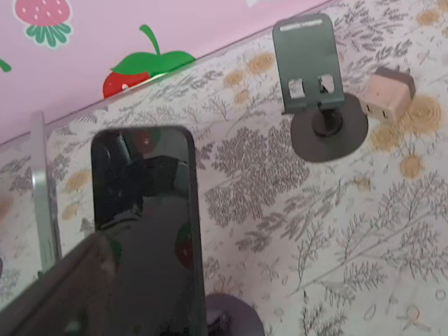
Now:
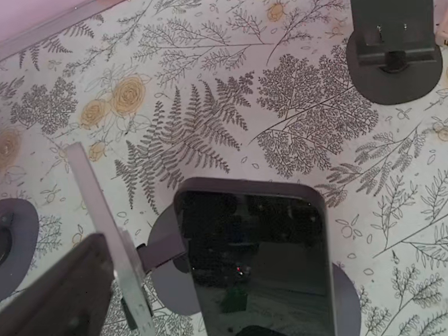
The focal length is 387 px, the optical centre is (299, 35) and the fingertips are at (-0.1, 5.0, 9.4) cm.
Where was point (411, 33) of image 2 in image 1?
[325, 85]
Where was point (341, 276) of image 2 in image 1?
[251, 317]
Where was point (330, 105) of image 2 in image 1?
[271, 165]
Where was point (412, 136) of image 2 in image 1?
[336, 187]
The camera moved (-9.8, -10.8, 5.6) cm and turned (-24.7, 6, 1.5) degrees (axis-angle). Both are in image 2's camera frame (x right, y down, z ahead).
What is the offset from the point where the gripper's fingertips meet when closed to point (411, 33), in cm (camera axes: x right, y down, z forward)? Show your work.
In image 1: (325, 85)
Lens distortion: small
Corrected for the turn = (325, 85) rotated by (24.7, -6, -1.5) degrees = (283, -86)
Shift in x = 283 − 411 = -128 px
Pixels from centre = 283 − 299 = -16 px
Depth = (focal length × move right − pixels from centre × move ahead) / shift = (387 × (-9.8) − (-16) × 5.6) / (-128) = (-3792.6 − (-89.6)) / (-128) = -3703 / (-128) = 28.9 cm
Right of the camera = (x − centre x) × depth / focal length = (411 − 299) × 28.9 / 387 = 8.4 cm
Down from the camera = (y − centre y) × depth / focal length = (33 − 35) × 28.9 / 387 = -0.1 cm
From the fingertips = (right, down, depth) − fingertips = (8.4, -0.1, 28.9) − (-0.1, 5.0, 9.4) = (8.5, -5.1, 19.5) cm
Between the fingers? no
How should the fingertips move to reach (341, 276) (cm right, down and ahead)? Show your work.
In image 1: (251, 317)
Lens distortion: small
Corrected for the turn = (251, 317) rotated by (24.7, -6, -1.5) degrees = (225, 117)
Shift in y = 117 − 276 = -159 px
Pixels from centre = 117 − 35 = 82 px
Depth = (focal length × move down − pixels from centre × move ahead) / shift = (387 × (-10.8) − 82 × 5.6) / (-159) = (-4179.6 − 459.2) / (-159) = -4638.8 / (-159) = 29.2 cm
Right of the camera ≈ 3.1 cm
Down from the camera ≈ 17.1 cm
From the fingertips = (right, down, depth) − fingertips = (3.1, 17.1, 29.2) − (-0.1, 5.0, 9.4) = (3.2, 12.1, 19.8) cm
Between the fingers? no
